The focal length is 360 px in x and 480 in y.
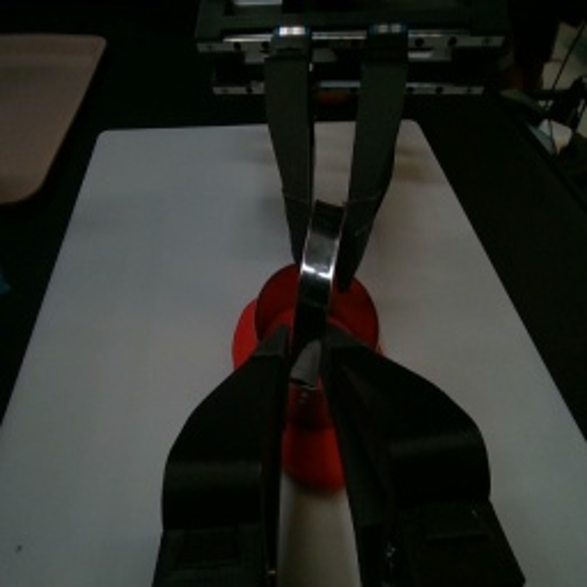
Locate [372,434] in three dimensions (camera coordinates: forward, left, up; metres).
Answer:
(0.079, -0.018, -0.023)

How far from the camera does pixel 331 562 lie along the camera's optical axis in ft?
0.417

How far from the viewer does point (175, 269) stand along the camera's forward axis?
186 mm

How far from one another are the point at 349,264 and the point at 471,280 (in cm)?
7.5

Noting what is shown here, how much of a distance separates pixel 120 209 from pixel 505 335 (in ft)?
0.692

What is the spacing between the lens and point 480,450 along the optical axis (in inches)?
2.82

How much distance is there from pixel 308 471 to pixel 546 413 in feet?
0.351

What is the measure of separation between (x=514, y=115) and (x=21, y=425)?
0.342 metres

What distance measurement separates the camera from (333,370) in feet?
0.375

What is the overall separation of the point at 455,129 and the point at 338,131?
87 millimetres

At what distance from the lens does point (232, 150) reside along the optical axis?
237mm

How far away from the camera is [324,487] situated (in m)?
0.135

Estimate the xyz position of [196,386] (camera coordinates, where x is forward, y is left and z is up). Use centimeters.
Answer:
(15.7, 4.2, -3.0)

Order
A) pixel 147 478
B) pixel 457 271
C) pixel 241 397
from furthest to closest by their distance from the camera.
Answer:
pixel 457 271
pixel 147 478
pixel 241 397

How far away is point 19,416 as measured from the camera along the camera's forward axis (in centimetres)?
14.4

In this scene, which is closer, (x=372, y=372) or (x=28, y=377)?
(x=372, y=372)

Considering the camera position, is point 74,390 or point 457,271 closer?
point 74,390

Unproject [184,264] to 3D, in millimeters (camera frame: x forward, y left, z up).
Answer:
(187, 57, 12)

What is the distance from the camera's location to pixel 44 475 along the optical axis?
13.4 cm

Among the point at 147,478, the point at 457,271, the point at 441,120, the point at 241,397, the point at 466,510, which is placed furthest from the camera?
the point at 441,120

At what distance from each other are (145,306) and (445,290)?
5.93 inches

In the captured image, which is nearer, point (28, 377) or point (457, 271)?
point (28, 377)

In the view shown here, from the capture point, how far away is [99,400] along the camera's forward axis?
149 millimetres
